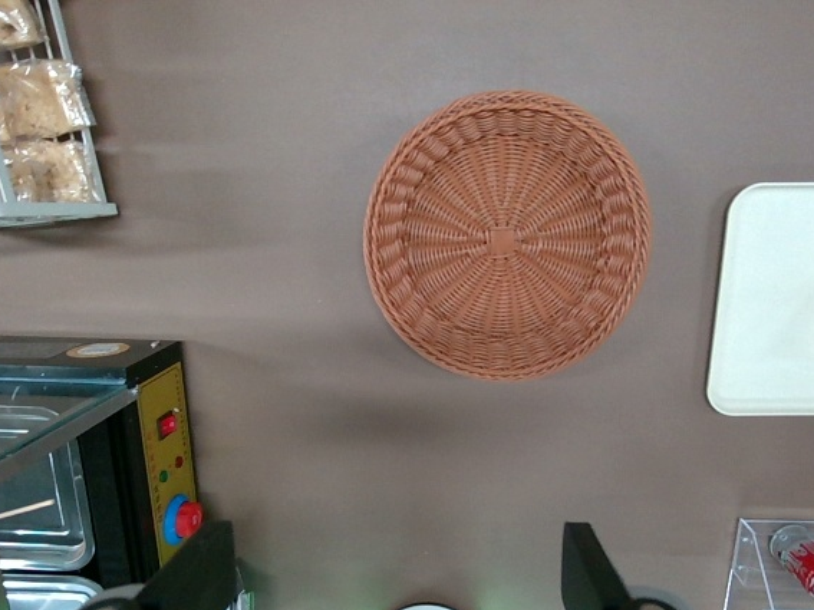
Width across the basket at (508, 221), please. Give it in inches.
11.4
